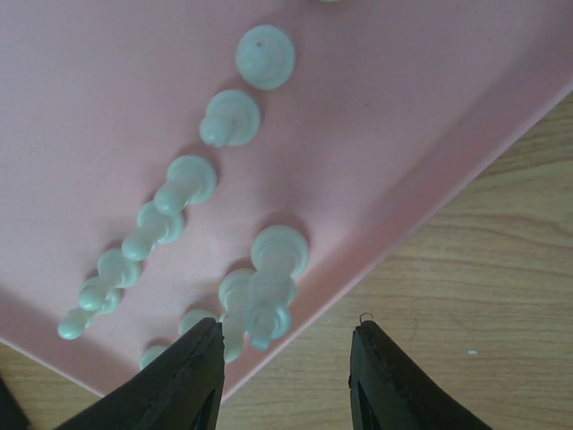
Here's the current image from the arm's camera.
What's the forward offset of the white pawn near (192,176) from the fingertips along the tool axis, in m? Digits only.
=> 0.03
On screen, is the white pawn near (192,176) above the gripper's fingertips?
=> yes
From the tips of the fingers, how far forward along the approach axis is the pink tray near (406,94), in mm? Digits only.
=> 32
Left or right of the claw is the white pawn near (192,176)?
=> left
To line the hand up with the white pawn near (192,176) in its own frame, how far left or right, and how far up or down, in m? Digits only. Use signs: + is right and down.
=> -0.03, -0.04
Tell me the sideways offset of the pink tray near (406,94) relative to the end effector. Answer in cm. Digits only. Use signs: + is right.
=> 3
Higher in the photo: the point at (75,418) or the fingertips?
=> the fingertips
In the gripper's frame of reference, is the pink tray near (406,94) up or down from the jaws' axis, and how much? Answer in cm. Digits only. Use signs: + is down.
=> -6
